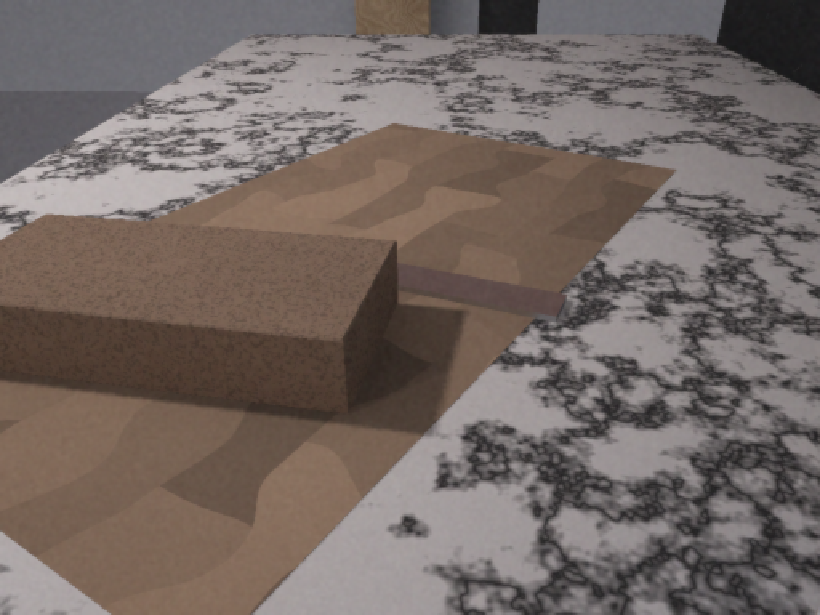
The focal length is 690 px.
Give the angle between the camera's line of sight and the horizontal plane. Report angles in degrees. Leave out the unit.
30
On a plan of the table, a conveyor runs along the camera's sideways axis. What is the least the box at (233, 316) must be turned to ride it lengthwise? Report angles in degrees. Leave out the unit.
12
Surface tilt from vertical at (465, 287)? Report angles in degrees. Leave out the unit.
90
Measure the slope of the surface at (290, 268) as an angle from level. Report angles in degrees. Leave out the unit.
0
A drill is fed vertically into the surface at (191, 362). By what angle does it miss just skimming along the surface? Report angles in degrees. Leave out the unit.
0
